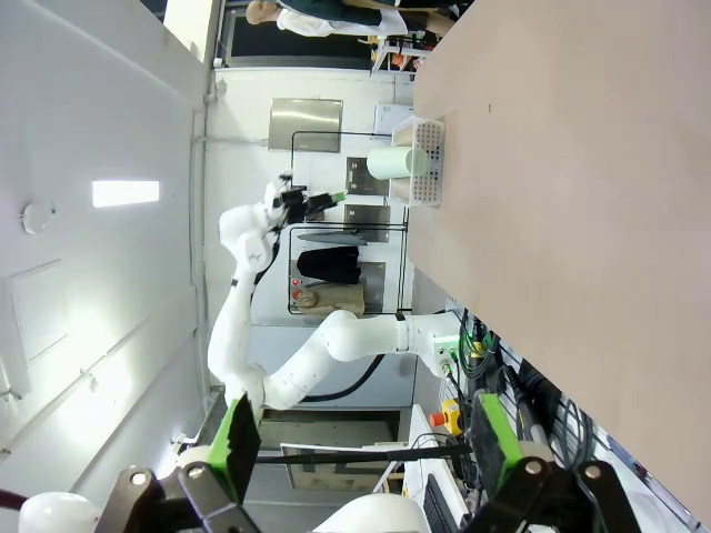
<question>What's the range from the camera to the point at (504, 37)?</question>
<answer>52 cm</answer>
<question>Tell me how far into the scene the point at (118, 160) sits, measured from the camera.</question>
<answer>236 cm</answer>
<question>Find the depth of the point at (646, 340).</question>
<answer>28 cm</answer>
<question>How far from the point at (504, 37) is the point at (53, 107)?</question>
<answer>218 cm</answer>
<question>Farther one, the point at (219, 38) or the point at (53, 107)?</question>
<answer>the point at (219, 38)</answer>
